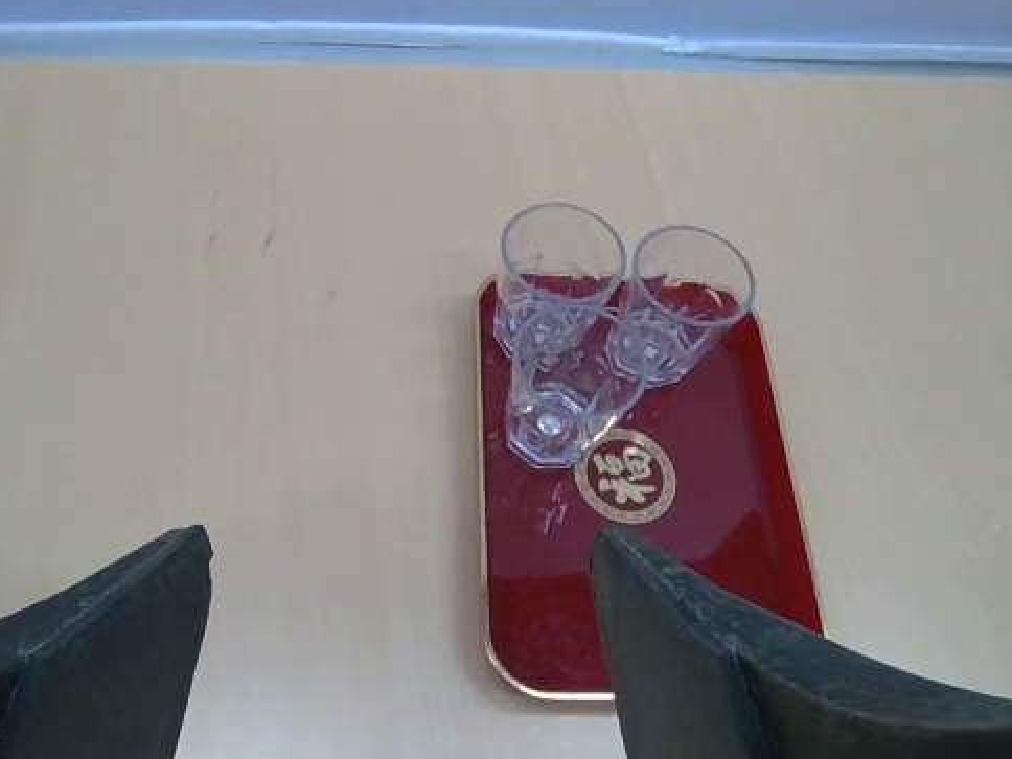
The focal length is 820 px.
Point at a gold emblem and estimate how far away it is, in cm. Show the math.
Pixel: (624, 473)
Endpoints: (596, 446), (662, 513)
Span in the image = sqrt((662 - 596)^2 + (513 - 446)^2) = 94 px
Physical span ≈ 4.9 cm
Depth = focal length * physical span / span in the image = 820 * 4.9 / 94 = 42.7 cm
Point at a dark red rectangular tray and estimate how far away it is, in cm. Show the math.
Pixel: (688, 471)
Endpoints: (481, 493), (790, 484)
Span in the image = sqrt((790 - 481)^2 + (493 - 484)^2) = 309 px
Physical span ≈ 16.6 cm
Depth = focal length * physical span / span in the image = 820 * 16.6 / 309 = 44.1 cm
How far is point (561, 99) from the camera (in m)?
0.566
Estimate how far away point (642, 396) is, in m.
0.455
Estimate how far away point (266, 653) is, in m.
0.373
